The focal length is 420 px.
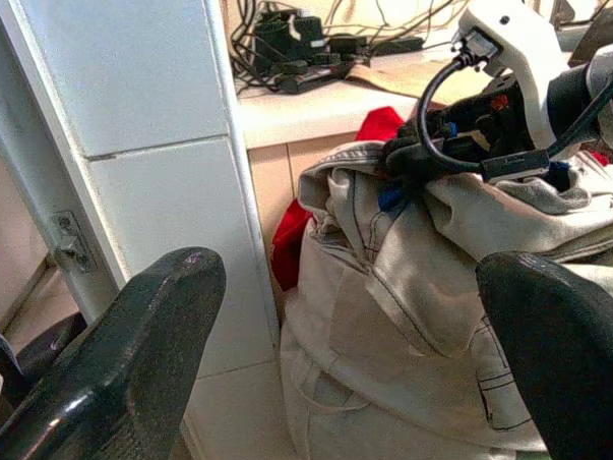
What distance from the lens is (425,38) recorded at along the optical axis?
3.386 feet

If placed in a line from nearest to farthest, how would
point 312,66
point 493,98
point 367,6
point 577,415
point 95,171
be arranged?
point 577,415 < point 493,98 < point 95,171 < point 312,66 < point 367,6

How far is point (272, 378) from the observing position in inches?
19.88

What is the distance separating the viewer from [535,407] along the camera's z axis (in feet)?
0.26

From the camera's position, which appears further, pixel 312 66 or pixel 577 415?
pixel 312 66

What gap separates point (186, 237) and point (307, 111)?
0.34 m

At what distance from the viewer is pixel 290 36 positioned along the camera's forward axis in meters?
0.88

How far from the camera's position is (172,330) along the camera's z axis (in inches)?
2.91

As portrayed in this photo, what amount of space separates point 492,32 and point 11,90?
12.59 inches

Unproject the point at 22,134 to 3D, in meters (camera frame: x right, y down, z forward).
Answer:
(-0.209, -0.070, 0.307)

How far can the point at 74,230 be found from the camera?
1.153 feet

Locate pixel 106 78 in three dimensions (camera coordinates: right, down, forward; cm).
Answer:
(-15.1, -11.4, 31.3)

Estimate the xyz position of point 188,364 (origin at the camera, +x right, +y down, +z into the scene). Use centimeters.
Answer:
(-2.3, 2.7, 8.3)

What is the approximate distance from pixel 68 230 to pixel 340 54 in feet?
2.21

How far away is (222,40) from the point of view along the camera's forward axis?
324 mm

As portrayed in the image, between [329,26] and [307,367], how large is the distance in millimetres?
887

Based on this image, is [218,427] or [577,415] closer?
[577,415]

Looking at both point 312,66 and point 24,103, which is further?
point 312,66

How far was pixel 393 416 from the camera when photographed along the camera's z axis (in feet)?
1.13

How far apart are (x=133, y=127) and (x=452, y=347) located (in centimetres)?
29.3

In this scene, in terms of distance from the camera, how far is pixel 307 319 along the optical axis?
387 mm

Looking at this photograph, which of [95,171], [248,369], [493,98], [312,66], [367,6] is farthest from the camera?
[367,6]

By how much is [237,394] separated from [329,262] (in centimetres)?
25.0
